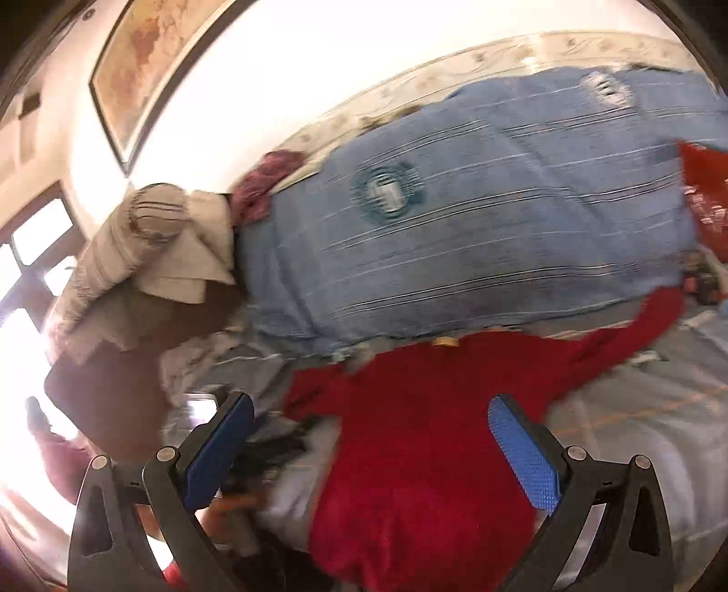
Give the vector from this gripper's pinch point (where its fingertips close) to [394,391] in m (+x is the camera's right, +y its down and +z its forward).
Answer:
(0.044, 0.113, 0.369)

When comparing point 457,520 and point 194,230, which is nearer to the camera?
point 457,520

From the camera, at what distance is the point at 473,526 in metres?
0.255

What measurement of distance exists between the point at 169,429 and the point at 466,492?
2.134ft

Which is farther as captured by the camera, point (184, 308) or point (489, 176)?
point (184, 308)

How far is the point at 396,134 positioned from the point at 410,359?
1.616 ft

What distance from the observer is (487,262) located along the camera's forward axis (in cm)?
52.0

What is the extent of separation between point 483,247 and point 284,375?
55.0 cm

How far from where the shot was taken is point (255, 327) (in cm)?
75.1

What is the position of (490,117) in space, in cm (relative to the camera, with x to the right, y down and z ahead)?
(24.3, -38.8, 42.6)

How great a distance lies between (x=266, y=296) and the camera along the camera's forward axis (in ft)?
2.530

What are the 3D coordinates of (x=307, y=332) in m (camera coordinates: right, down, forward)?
(-0.167, 0.061, 0.738)

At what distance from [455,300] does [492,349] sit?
0.140 meters

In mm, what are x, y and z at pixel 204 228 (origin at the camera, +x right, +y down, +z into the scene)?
(-503, -247, 717)

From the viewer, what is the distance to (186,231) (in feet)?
2.168

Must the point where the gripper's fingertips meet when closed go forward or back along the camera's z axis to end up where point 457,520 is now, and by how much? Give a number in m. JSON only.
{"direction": "forward", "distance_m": 0.143}

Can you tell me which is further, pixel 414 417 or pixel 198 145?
pixel 198 145

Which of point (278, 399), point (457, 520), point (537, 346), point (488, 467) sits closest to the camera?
point (457, 520)

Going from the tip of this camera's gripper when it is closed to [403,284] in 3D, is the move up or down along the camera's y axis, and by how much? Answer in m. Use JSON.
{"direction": "up", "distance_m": 0.092}

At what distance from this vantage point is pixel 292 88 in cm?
69.0

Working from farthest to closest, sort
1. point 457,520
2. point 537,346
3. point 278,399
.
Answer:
point 278,399 > point 537,346 > point 457,520

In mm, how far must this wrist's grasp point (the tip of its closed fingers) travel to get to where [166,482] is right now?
98

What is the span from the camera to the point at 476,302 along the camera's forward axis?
0.556m

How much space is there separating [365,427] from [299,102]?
969mm

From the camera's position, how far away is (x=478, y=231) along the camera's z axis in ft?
1.676

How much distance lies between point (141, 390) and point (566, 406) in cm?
91.4

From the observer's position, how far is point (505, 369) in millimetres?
424
